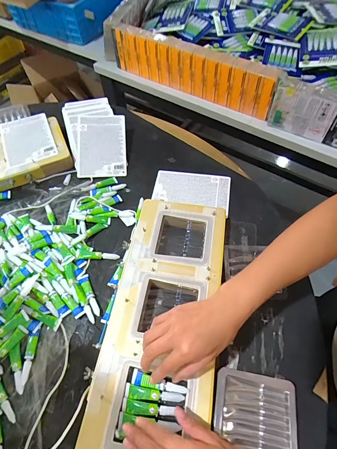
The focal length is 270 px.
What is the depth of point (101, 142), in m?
0.667
